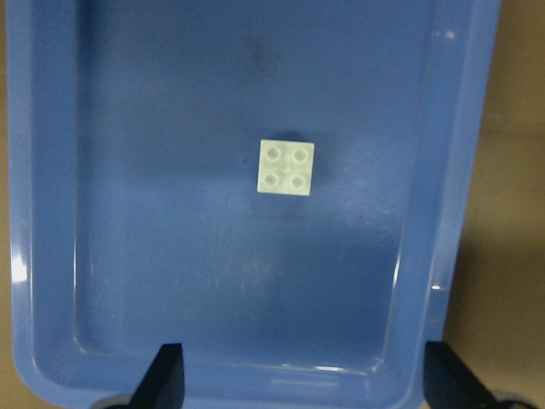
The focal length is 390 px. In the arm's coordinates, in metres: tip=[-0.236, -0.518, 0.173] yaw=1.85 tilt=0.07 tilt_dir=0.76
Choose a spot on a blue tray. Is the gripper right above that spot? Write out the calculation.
Blue tray: pixel (305, 302)
Where the gripper would land: (286, 258)
Offset right in the picture ≈ 0.012 m
Offset up in the picture ≈ -0.033 m
Picture right, in the arm's axes = (cos(yaw), sin(yaw)) = (cos(1.85), sin(1.85)) = (-0.276, 0.961)
Picture up, in the arm's axes = (-sin(yaw), cos(yaw)) = (-0.961, -0.276)
Move = offset right × picture right + offset up × picture up = 0.012 × (-0.276, 0.961) + (-0.033) × (-0.961, -0.276) = (0.028, 0.021) m
Goal = tip + move = (-0.236, -0.518) + (0.028, 0.021) = (-0.208, -0.497) m
Length of the move = √(0.028² + 0.021²) = 0.035 m
Lined up (within 0.02 m)? 0.035 ≥ 0.02, so no
